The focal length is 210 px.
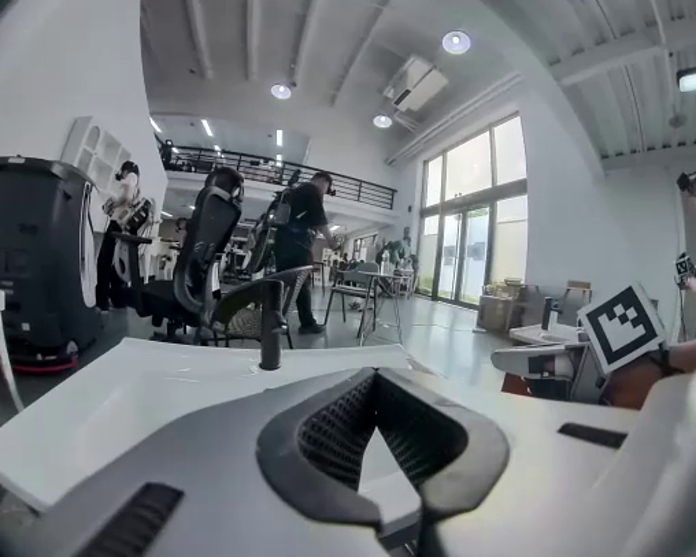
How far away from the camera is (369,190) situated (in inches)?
255.35

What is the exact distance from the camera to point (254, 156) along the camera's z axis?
17.814 feet

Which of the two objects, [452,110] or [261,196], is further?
[261,196]

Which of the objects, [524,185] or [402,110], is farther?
[402,110]

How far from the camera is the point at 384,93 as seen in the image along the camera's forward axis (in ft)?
13.446

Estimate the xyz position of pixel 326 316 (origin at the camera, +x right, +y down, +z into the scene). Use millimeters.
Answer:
(-239, 429, 2309)

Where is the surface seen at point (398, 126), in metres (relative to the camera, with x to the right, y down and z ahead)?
(1.572, -5.117, 5.837)

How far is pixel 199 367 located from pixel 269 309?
0.594 ft

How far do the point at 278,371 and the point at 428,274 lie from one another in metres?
5.642

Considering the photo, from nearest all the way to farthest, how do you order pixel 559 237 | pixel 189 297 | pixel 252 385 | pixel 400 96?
pixel 252 385 → pixel 189 297 → pixel 559 237 → pixel 400 96

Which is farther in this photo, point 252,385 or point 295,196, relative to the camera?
point 295,196

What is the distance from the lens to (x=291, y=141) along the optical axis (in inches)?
224.68

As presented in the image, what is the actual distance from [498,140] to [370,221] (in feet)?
14.226

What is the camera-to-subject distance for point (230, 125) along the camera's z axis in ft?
16.408

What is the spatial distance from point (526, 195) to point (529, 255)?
1254 mm

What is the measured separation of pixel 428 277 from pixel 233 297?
5.467 m

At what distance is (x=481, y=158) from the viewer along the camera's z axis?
3883 millimetres

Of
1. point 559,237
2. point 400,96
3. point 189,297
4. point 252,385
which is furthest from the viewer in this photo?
point 400,96

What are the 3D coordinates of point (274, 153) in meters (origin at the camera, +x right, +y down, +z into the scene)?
(-2.365, -3.852, 5.780)

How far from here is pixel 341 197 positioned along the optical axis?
243.72 inches

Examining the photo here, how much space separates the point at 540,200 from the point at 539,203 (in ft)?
0.171

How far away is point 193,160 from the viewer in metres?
4.976

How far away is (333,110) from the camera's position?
5.478m
